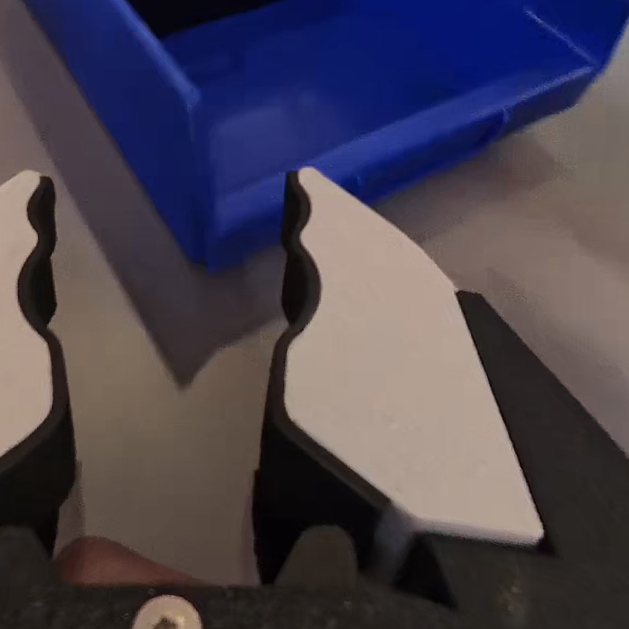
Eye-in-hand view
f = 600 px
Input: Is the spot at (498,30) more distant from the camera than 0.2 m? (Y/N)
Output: Y
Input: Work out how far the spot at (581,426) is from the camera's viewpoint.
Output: Its depth is about 0.083 m.
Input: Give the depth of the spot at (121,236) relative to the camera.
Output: It's about 0.240 m away.
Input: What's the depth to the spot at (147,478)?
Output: I'd say 0.204 m.
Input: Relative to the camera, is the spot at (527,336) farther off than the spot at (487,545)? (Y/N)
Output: Y
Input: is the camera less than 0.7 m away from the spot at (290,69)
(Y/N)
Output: Y
